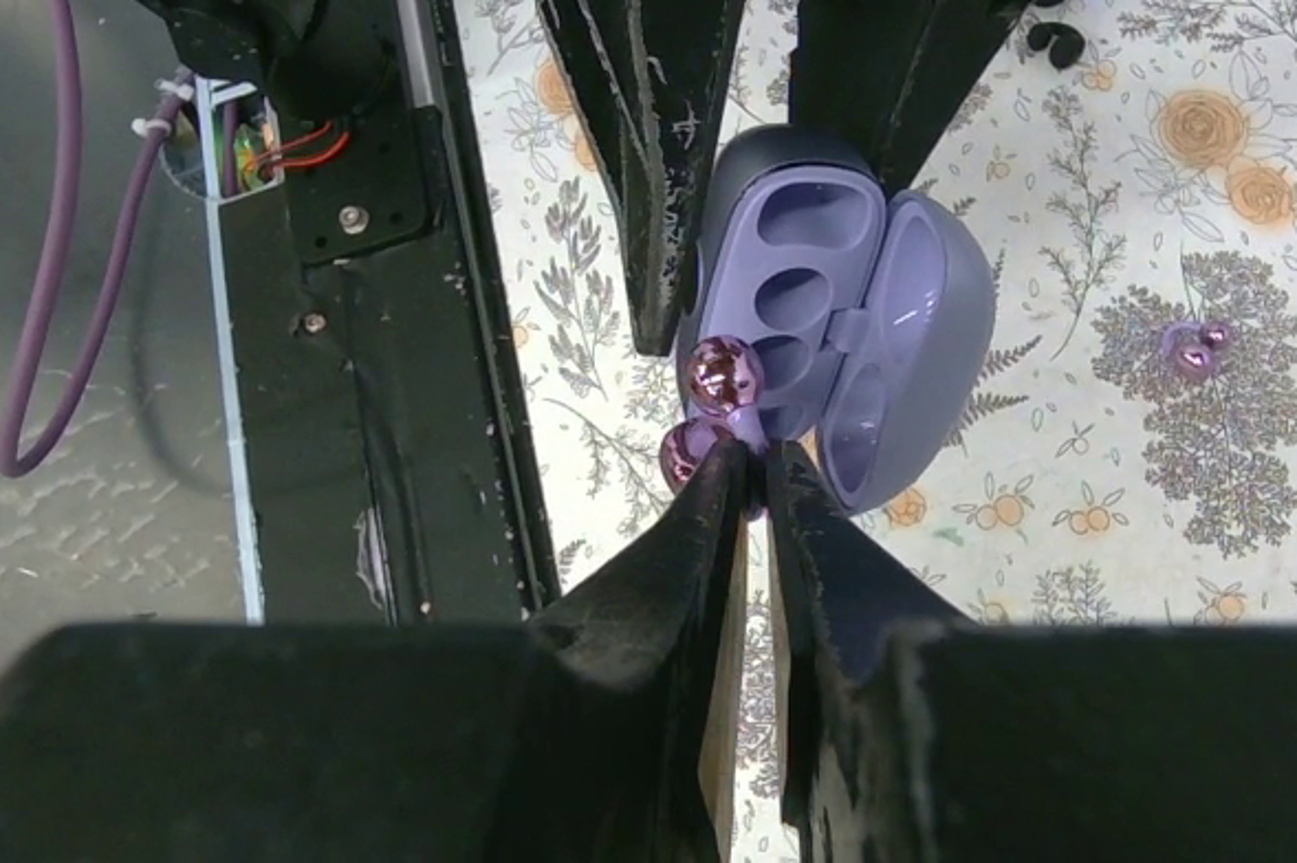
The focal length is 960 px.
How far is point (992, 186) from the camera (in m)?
0.442
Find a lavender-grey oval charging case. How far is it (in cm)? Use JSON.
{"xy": [846, 278], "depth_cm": 16.0}
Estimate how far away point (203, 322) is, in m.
0.472
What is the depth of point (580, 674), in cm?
3.7
